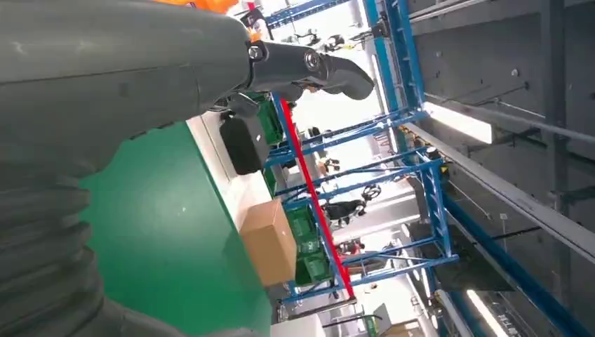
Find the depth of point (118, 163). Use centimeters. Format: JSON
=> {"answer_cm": 50.9}
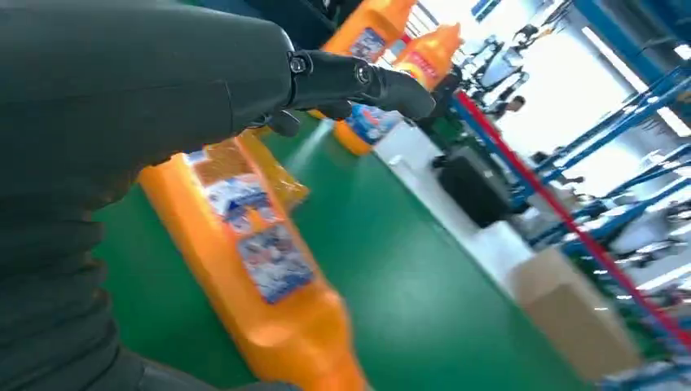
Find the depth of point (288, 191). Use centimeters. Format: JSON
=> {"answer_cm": 39.9}
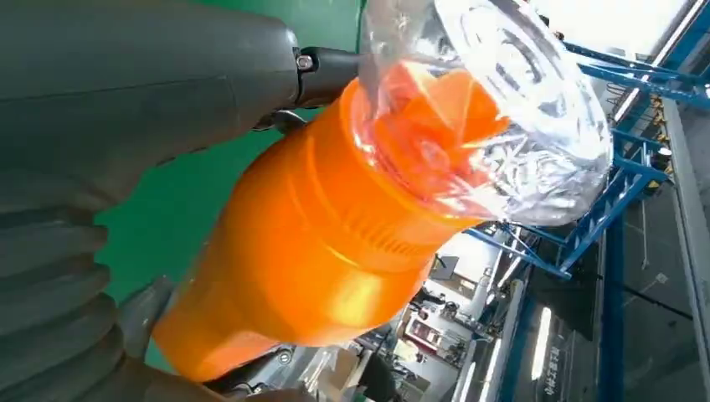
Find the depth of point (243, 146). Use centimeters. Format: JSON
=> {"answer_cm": 51.3}
